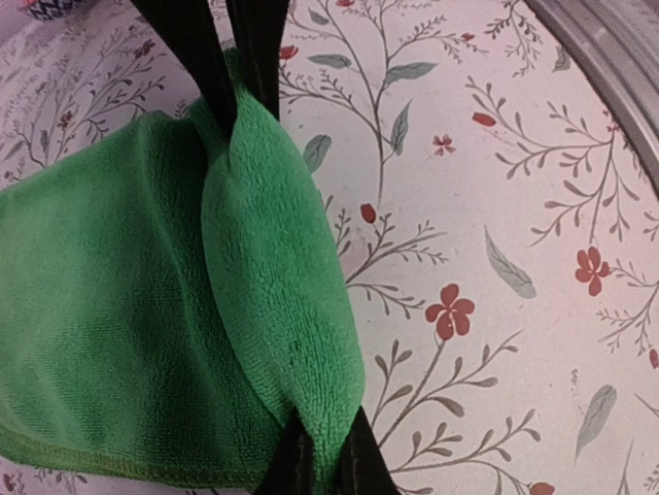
Relative to the camera, the spot at pixel x=413, y=141 sits at a depth of 141 millimetres.
Relative to the camera, the spot at pixel x=346, y=222 sits at a depth of 133 millimetres.
Relative to the camera, the spot at pixel x=473, y=419 sits at a depth of 103 millimetres.
